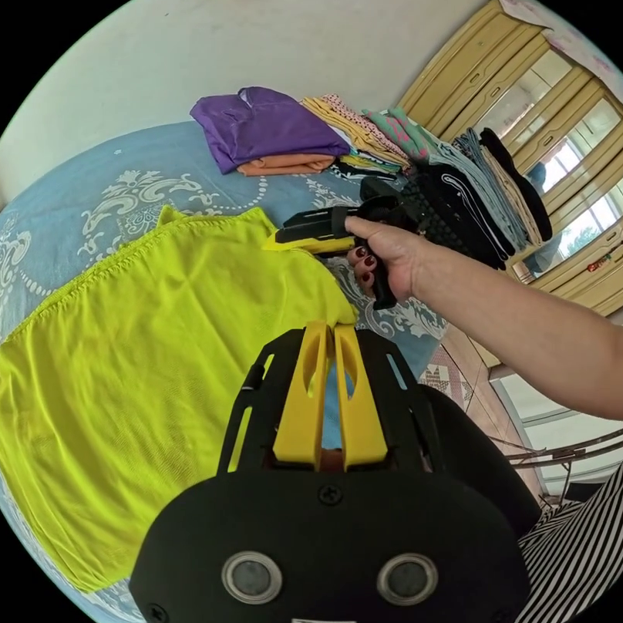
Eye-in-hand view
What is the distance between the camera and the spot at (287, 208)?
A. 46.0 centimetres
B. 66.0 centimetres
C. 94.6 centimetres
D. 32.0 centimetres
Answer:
A
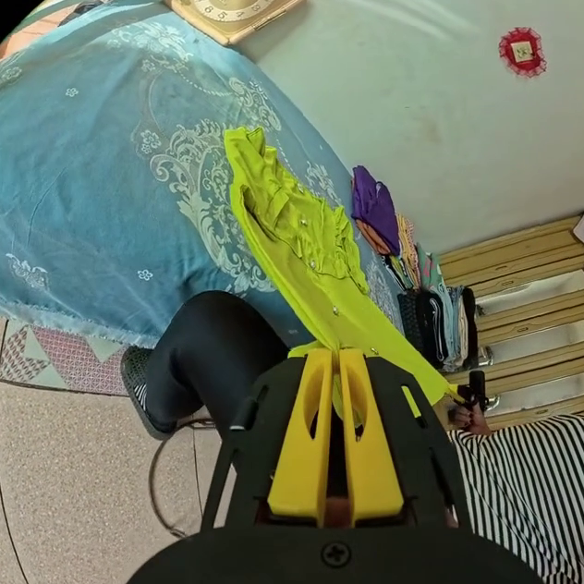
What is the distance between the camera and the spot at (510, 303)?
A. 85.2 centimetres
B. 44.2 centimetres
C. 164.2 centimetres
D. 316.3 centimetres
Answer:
C
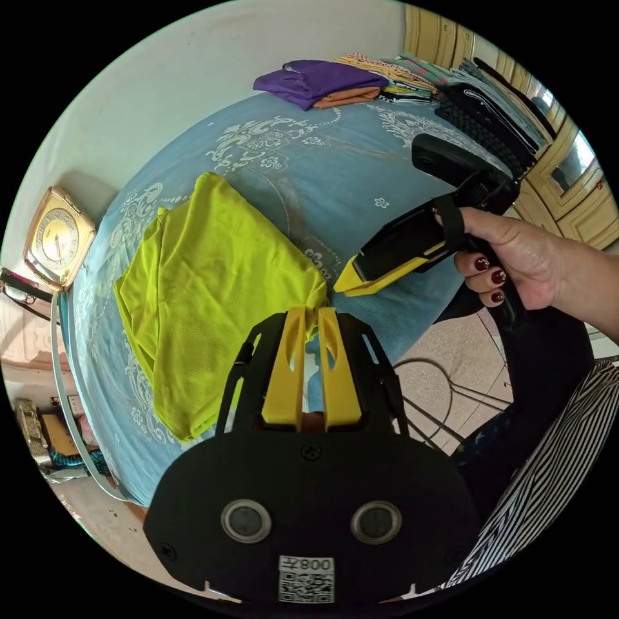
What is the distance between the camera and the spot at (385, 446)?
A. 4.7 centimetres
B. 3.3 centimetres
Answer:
A
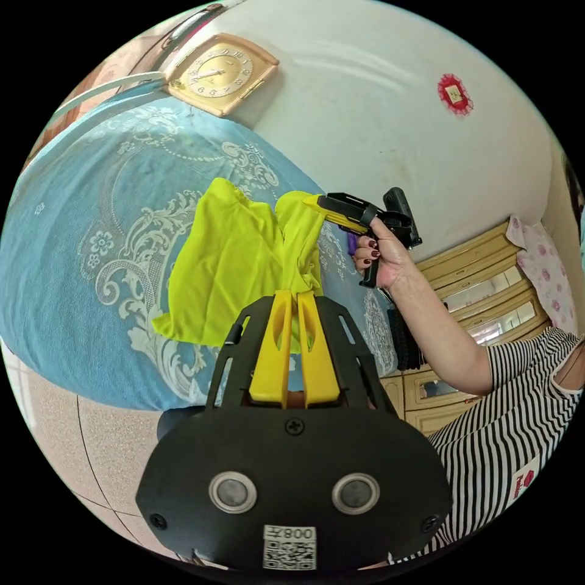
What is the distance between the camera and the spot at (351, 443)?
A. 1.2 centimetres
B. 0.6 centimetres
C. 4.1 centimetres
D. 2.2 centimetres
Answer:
C
